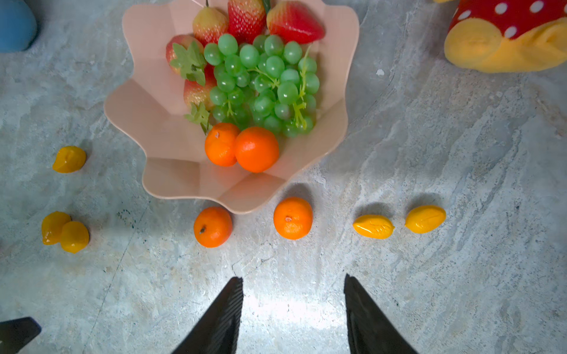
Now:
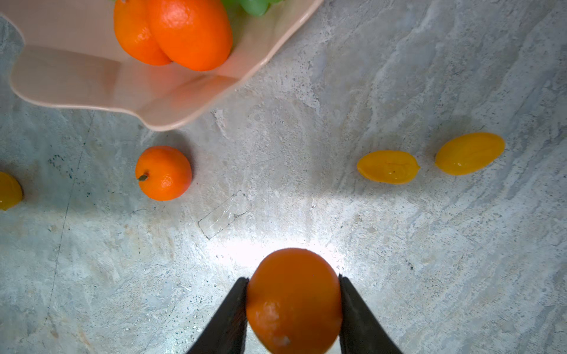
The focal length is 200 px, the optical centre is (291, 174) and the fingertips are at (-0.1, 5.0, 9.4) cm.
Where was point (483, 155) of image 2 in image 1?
[436, 220]
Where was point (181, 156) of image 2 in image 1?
[227, 214]
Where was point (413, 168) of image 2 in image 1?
[390, 228]
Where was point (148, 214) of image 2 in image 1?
[192, 258]
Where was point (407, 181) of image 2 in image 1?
[388, 236]
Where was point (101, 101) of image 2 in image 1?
[193, 192]
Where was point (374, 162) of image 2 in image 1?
[364, 222]
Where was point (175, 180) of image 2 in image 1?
[223, 232]
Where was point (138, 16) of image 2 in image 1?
[223, 144]
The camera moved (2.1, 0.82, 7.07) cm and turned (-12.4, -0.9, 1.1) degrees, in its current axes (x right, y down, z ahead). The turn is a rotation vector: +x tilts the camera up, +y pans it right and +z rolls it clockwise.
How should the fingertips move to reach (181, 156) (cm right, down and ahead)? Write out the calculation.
In image 1: (227, 214)
Lens distortion: small
With the camera's turn undone = (227, 214) rotated by (12.4, 0.9, -1.1) degrees = (232, 171)
Shift in x = 232 - 181 = 51 px
Pixels from centre = 232 - 291 = -59 px
Depth = (focal length · move right - pixels from centre · move ahead) / shift = (200 · 2.1 - (-59) · 7.07) / 51 = (420 - (-417.13)) / 51 = 837.13 / 51 = 16.4 cm
Right of the camera = (x - centre x) · depth / focal length = (181 - 291) · 16.4 / 200 = -9.0 cm
Down from the camera = (y - centre y) · depth / focal length = (156 - 174) · 16.4 / 200 = -1.5 cm
Offset = (right, down, depth) - fingertips = (-9.0, -1.5, 16.4) - (-0.1, 5.0, 9.4) = (-8.9, -6.5, 7.0) cm
If I closed now, would that point be between the fingertips? no
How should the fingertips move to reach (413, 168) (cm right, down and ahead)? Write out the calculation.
In image 1: (390, 228)
Lens distortion: small
With the camera's turn undone = (390, 228) rotated by (12.4, 0.9, -1.1) degrees = (391, 182)
Shift in x = 391 - 413 = -22 px
Pixels from centre = 391 - 291 = 100 px
Depth = (focal length · move right - pixels from centre · move ahead) / shift = (200 · 2.1 - 100 · 7.07) / (-22) = (420 - 707) / (-22) = -287 / (-22) = 13.0 cm
Right of the camera = (x - centre x) · depth / focal length = (413 - 291) · 13.0 / 200 = 7.9 cm
Down from the camera = (y - centre y) · depth / focal length = (168 - 174) · 13.0 / 200 = -0.4 cm
Offset = (right, down, depth) - fingertips = (7.9, -0.4, 13.0) - (-0.1, 5.0, 9.4) = (8.0, -5.4, 3.6) cm
If I closed now, would that point be between the fingertips? no
